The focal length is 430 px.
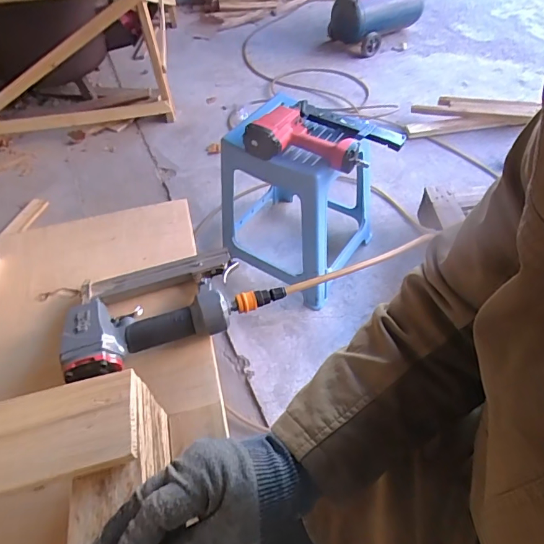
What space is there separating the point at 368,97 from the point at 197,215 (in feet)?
2.908

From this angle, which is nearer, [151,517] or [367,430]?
[151,517]

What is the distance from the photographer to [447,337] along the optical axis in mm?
363

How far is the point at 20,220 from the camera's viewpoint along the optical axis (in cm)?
151.9

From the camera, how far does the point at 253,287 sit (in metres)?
1.358

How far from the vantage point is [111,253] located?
67.4 centimetres

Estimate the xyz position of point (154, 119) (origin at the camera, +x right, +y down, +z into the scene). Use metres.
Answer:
(-0.466, -0.605, 1.695)

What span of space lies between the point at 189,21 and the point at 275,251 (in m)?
1.214

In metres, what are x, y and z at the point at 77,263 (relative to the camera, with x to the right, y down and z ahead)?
(-0.292, -0.013, 0.658)

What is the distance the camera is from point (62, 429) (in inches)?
14.49

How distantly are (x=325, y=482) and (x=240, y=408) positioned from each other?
2.601ft

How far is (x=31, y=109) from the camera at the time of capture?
1.809m

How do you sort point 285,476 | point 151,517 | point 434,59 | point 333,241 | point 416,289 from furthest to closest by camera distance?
point 434,59
point 333,241
point 416,289
point 285,476
point 151,517

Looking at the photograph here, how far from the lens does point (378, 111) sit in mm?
1676

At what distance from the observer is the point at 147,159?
1618mm

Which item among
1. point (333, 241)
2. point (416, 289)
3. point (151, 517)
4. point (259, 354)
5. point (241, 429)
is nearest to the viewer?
point (151, 517)

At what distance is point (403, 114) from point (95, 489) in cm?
165.2

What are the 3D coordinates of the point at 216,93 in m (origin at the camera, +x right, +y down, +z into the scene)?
(-0.229, -0.742, 1.754)

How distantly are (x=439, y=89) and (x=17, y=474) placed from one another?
197.7 centimetres

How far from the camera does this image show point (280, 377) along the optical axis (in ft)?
3.783

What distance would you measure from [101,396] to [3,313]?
32.4 cm

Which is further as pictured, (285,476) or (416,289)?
(416,289)

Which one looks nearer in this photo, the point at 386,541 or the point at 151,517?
the point at 151,517
